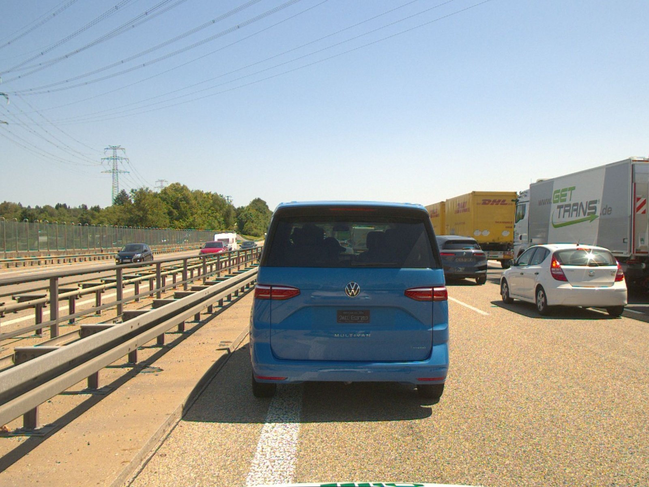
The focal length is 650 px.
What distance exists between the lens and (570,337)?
419 inches

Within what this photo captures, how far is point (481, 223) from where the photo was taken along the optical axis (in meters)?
35.6

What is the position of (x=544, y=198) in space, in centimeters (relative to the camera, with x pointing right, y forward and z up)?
(797, 2356, 156)

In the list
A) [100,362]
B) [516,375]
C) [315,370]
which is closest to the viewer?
[100,362]

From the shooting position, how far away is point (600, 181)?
19065 millimetres

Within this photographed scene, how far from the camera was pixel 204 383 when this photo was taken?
6.85 m

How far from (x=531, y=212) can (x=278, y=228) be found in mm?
20973

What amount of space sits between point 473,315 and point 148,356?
7.69 meters

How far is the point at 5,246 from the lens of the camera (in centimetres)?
4974

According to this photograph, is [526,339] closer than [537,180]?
Yes

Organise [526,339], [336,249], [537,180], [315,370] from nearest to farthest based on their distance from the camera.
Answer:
[315,370] < [336,249] < [526,339] < [537,180]

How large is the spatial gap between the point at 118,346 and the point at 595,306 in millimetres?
10907

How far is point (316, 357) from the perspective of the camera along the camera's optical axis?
5.63m

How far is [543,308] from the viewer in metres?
13.9

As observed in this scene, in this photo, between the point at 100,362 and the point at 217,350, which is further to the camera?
the point at 217,350

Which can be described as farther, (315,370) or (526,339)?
(526,339)

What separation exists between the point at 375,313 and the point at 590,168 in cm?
1626

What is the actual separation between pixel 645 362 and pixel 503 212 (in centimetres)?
2798

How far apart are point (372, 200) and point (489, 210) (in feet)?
100

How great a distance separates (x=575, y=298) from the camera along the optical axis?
1309 centimetres

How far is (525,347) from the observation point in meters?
9.51

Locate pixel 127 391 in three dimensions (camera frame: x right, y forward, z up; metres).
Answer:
(-1.90, 6.35, -1.35)

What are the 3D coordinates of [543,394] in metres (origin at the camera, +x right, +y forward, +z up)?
(2.21, 6.56, -1.45)
